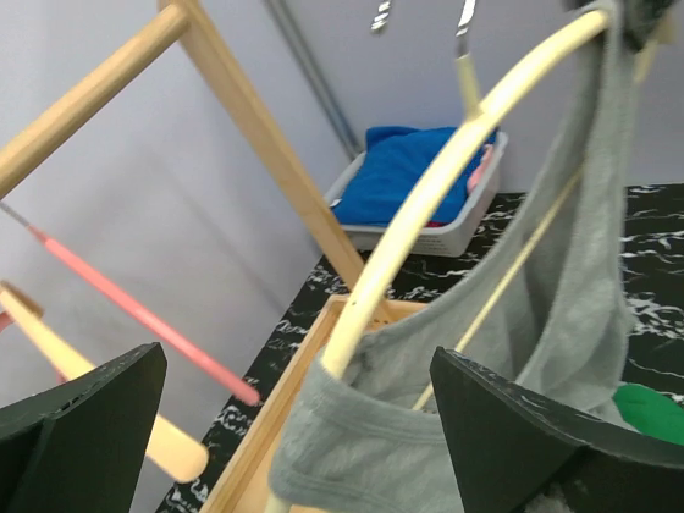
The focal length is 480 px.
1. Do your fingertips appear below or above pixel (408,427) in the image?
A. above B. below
A. above
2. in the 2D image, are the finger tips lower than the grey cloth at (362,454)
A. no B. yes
A. no
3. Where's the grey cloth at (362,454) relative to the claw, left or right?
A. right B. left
A. right
